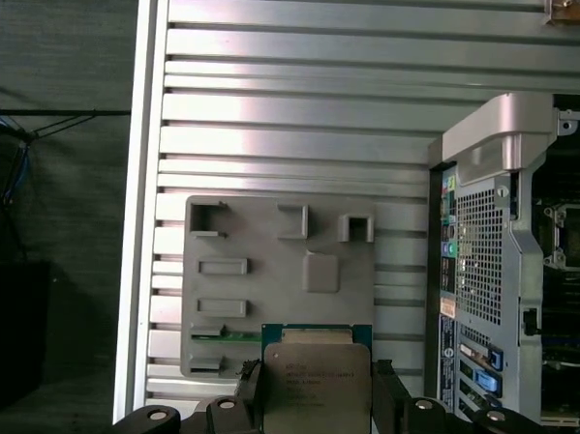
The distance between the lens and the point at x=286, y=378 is 0.151 m.
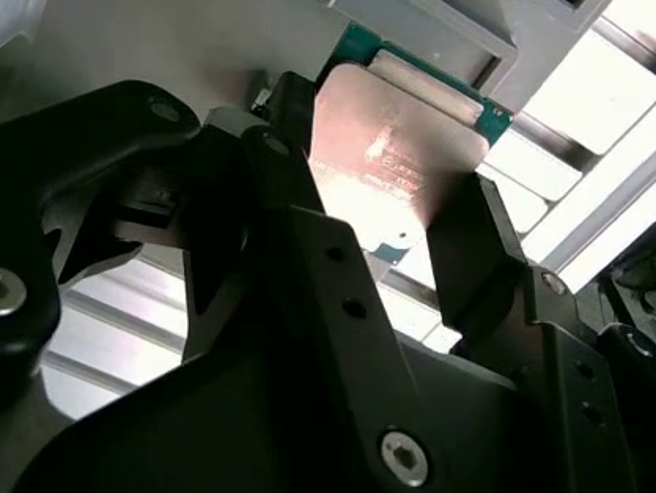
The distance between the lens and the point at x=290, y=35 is 0.181 m.
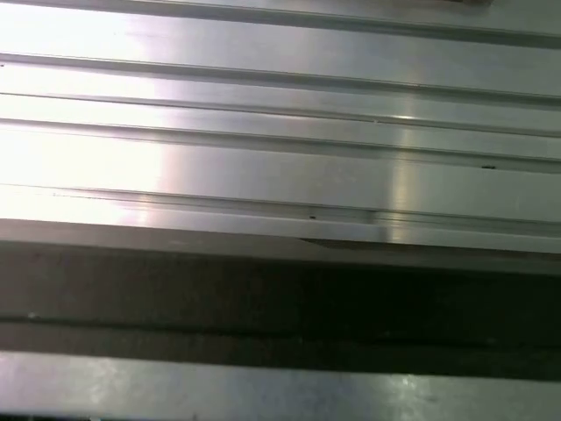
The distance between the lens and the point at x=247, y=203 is 0.221 m.
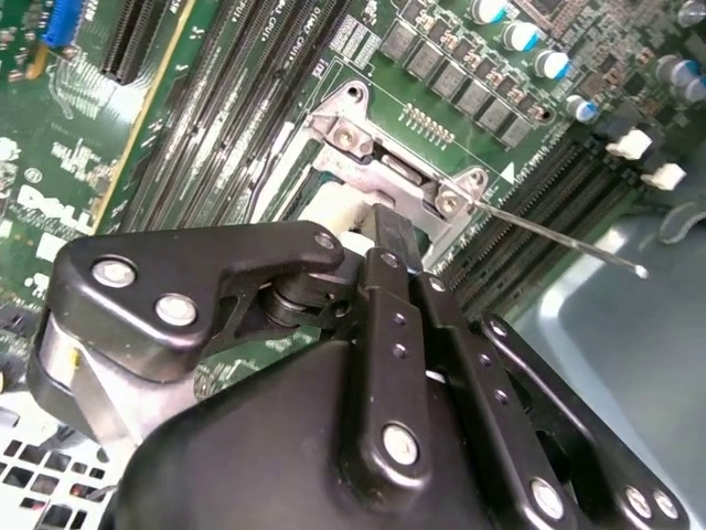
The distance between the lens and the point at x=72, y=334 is 0.068 m.
